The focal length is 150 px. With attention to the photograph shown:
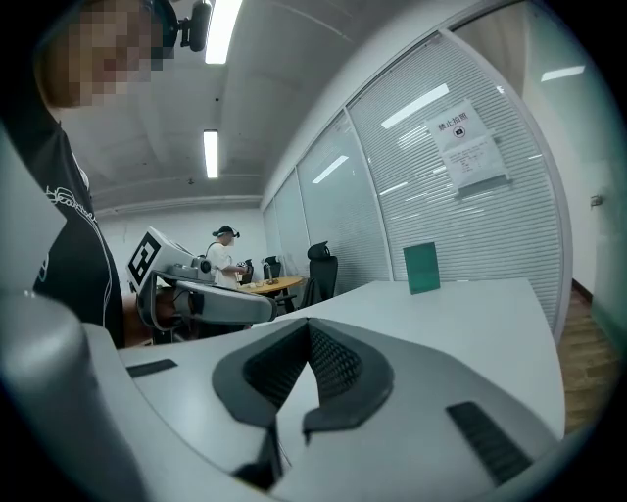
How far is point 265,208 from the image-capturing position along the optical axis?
12.085ft

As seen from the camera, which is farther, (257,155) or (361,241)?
(257,155)

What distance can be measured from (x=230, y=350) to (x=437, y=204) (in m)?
1.080

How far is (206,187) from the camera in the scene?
3.071 meters

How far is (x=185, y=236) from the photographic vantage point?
120.17 inches

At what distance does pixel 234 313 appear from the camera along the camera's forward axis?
12.2cm

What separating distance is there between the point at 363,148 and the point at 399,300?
1204 millimetres

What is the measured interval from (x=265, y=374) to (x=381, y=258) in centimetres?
121.6

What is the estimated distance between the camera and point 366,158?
108.9cm

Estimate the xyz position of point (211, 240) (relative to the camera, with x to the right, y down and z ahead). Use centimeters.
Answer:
(-258.0, -20.0, 336.5)

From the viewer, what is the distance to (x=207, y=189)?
10.121ft

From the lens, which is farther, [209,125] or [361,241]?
[209,125]

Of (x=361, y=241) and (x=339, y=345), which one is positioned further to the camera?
(x=361, y=241)

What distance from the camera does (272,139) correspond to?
8.986 ft

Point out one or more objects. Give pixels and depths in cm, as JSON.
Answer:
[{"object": "green book", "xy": [422, 267], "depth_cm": 67.1}]

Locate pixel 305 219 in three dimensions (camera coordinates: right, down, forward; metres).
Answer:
(-0.098, -0.421, 2.091)

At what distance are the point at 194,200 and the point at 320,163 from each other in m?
3.217

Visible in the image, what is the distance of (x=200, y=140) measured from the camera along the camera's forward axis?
85.31 inches
